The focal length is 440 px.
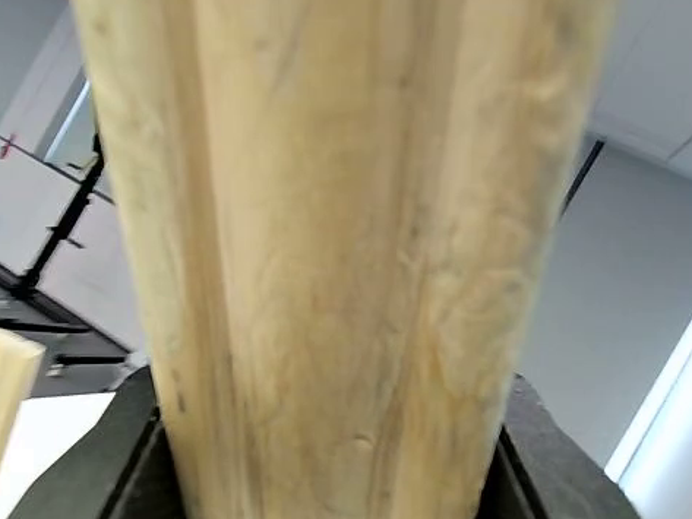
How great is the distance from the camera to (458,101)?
43 millimetres

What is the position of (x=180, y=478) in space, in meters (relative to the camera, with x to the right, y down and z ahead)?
(-0.024, 0.032, 0.061)

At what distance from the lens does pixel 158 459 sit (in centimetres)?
5.8

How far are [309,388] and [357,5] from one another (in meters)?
0.04

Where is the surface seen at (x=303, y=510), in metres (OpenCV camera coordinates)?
(-0.006, 0.036, 0.059)

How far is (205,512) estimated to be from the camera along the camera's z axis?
61 mm

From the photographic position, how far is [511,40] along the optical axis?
42 millimetres

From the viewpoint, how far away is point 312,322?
2.06 inches

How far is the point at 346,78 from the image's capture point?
0.139 ft

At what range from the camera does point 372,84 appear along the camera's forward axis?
0.04 m

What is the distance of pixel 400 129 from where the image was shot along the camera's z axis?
0.04 metres

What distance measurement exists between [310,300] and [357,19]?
0.091 ft

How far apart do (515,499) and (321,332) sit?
1.27 inches

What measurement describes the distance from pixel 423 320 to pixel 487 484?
28 mm

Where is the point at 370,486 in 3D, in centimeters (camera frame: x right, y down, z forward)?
(0.3, 3.1, 5.7)

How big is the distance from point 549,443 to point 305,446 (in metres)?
0.03

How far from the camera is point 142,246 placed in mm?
53
